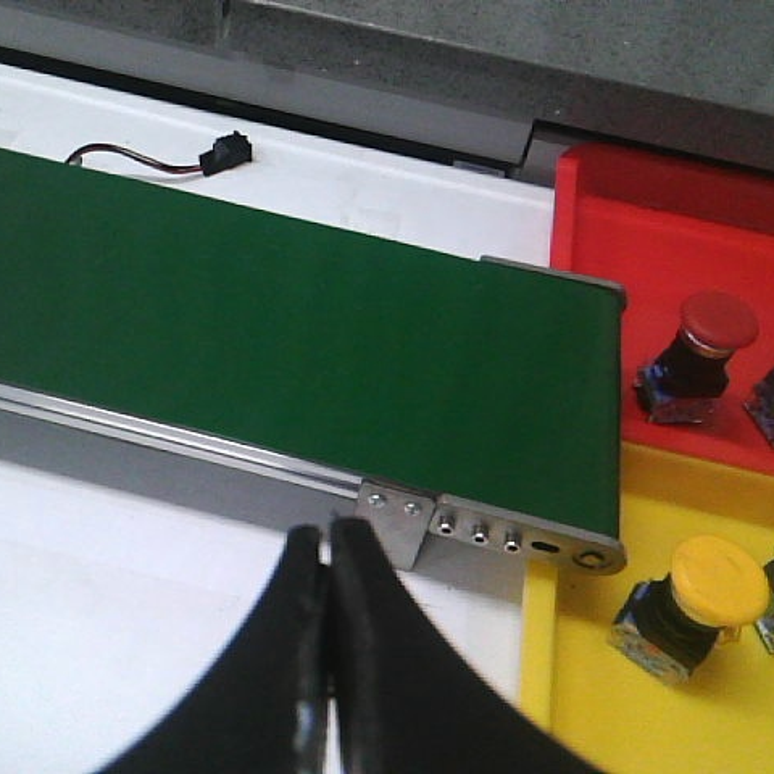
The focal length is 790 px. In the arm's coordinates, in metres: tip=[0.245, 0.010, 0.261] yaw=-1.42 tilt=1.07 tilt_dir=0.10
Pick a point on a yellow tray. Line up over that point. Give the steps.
Yellow tray: pixel (755, 710)
Going straight down, the gripper lands: below the image
Error right in the image ≈ 0.209 m
Error up in the image ≈ 0.064 m
Image right, in the arm's axes = (cos(yaw), sin(yaw)) = (cos(-1.42), sin(-1.42)) = (0.150, -0.989)
Image up, in the arm's axes = (-sin(yaw), cos(yaw)) = (0.989, 0.150)
Move = error right * image right + error up * image up = 0.209 * (0.150, -0.989) + 0.064 * (0.989, 0.150) = (0.095, -0.197) m
Goal = tip + move = (0.245, 0.010) + (0.095, -0.197) = (0.340, -0.187) m
Length of the move = sqrt(0.095^2 + (-0.197)^2) = 0.219 m
Lined up before moving (within 0.02 m)? 0.219 >= 0.02, so no
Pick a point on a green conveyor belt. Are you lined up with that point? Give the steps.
Green conveyor belt: pixel (382, 358)
Going straight down, the gripper lands: below the image
Error right in the image ≈ 0.039 m
Error up in the image ≈ 0.198 m
Image right, in the arm's axes = (cos(yaw), sin(yaw)) = (cos(-1.42), sin(-1.42)) = (0.150, -0.989)
Image up, in the arm's axes = (-sin(yaw), cos(yaw)) = (0.989, 0.150)
Move = error right * image right + error up * image up = 0.039 * (0.150, -0.989) + 0.198 * (0.989, 0.150) = (0.202, -0.009) m
Goal = tip + move = (0.245, 0.010) + (0.202, -0.009) = (0.447, 0.001) m
Length of the move = sqrt(0.202^2 + (-0.009)^2) = 0.202 m
Lined up (within 0.02 m)? 0.202 >= 0.02, so no
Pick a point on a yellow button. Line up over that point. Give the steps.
Yellow button: pixel (719, 584)
Going straight down, the gripper lands: below the image
Error right in the image ≈ 0.165 m
Error up in the image ≈ 0.086 m
Image right, in the arm's axes = (cos(yaw), sin(yaw)) = (cos(-1.42), sin(-1.42)) = (0.150, -0.989)
Image up, in the arm's axes = (-sin(yaw), cos(yaw)) = (0.989, 0.150)
Move = error right * image right + error up * image up = 0.165 * (0.150, -0.989) + 0.086 * (0.989, 0.150) = (0.110, -0.150) m
Goal = tip + move = (0.245, 0.010) + (0.110, -0.150) = (0.355, -0.140) m
Length of the move = sqrt(0.110^2 + (-0.150)^2) = 0.186 m
Lined up before moving (within 0.02 m)? 0.186 >= 0.02, so no
